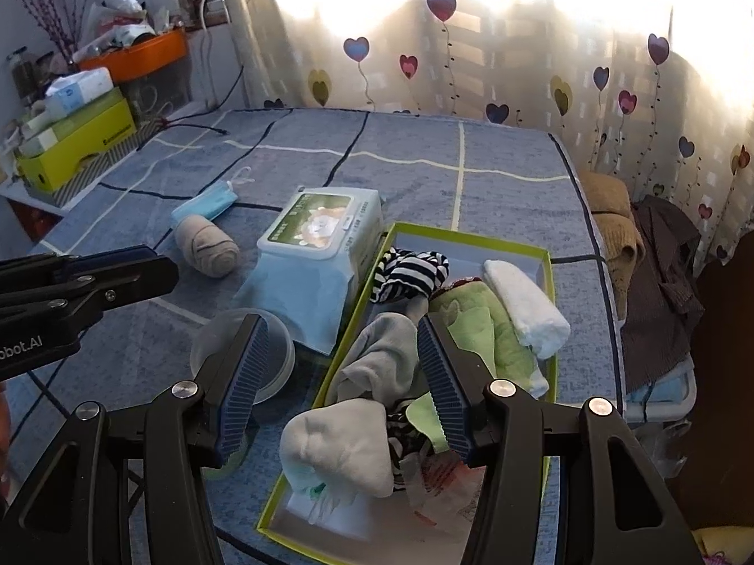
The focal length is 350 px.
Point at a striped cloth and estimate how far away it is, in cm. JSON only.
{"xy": [405, 274], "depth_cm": 24.3}
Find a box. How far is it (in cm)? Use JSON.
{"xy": [48, 170], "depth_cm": 50.3}
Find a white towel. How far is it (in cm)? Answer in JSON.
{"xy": [543, 330], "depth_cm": 19.8}
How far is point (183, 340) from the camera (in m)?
0.280
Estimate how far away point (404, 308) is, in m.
0.251
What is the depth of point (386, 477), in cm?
15.4
